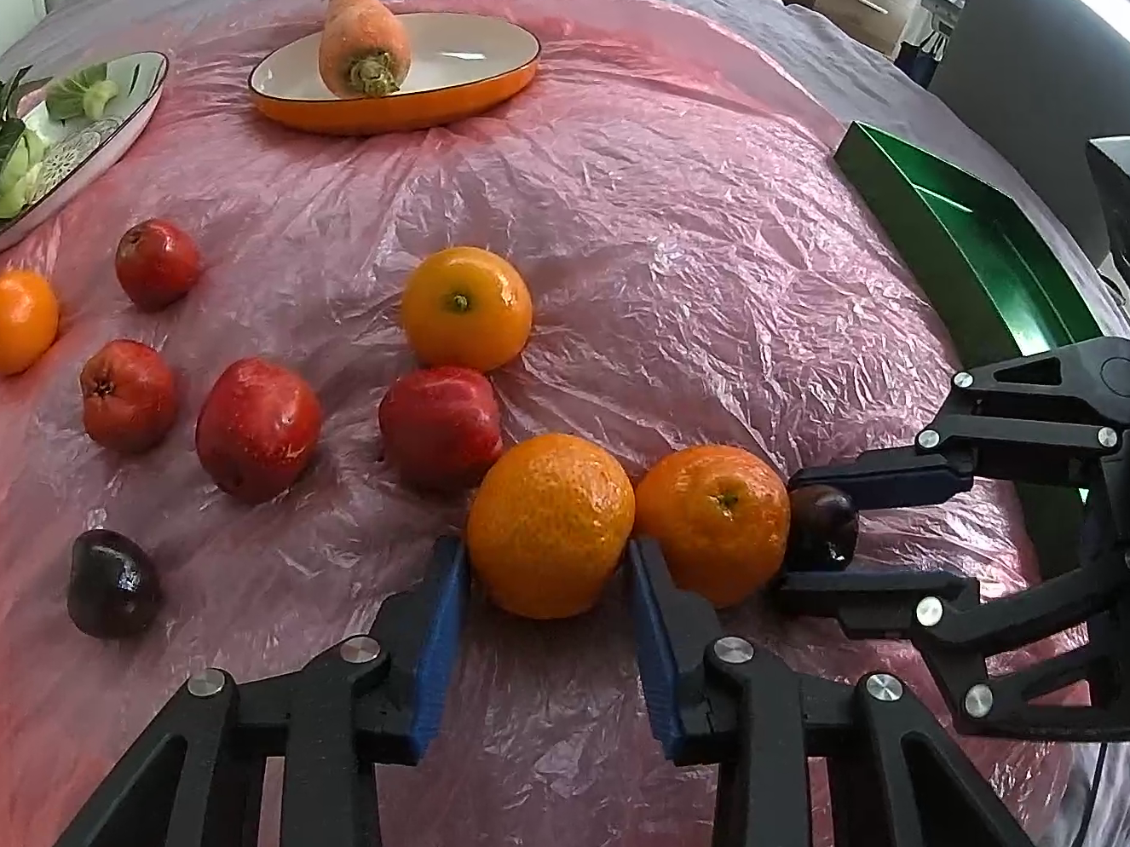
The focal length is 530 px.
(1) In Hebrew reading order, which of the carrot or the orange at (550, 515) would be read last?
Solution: the carrot
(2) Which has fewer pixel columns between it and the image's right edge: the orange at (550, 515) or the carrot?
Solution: the orange
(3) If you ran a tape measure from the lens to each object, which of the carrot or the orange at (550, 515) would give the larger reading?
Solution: the carrot
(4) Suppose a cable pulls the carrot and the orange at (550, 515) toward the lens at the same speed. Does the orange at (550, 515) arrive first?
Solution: yes
